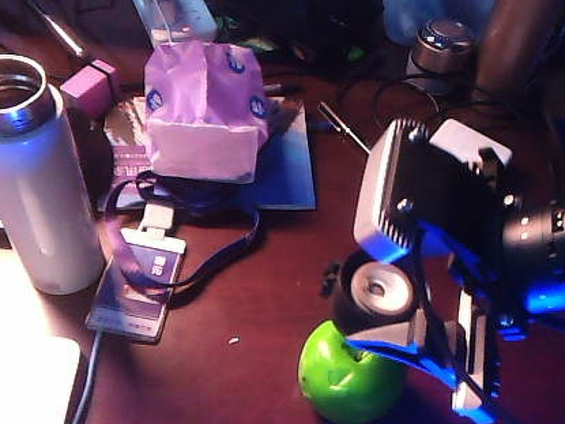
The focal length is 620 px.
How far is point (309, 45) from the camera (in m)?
0.71
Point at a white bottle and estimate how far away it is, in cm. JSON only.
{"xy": [10, 120], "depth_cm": 38.5}
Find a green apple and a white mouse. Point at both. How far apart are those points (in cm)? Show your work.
Green apple: pixel (353, 386), depth ~ 43.5 cm
White mouse: pixel (26, 404), depth ~ 46.2 cm
Difference in the image plane ~ 24.2 cm
Depth difference = 46.2 - 43.5 = 2.7 cm
Total distance = sqrt(difference in the image plane**2 + depth difference**2) = sqrt(24.2**2 + 2.7**2) = 24.4 cm
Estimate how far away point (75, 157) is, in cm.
44.6
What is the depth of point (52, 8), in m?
0.73
